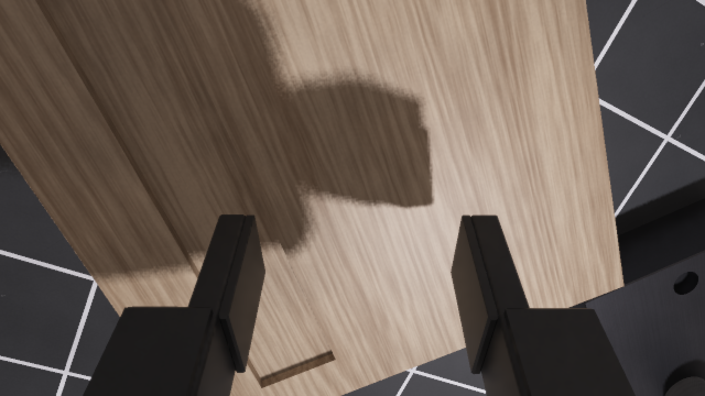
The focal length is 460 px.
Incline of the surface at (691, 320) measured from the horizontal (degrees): 0°
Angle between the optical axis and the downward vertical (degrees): 22°
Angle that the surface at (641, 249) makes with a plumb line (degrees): 0°
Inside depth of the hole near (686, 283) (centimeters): 0.5 centimetres
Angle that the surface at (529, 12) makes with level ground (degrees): 0°
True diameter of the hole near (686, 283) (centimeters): 1.1 centimetres
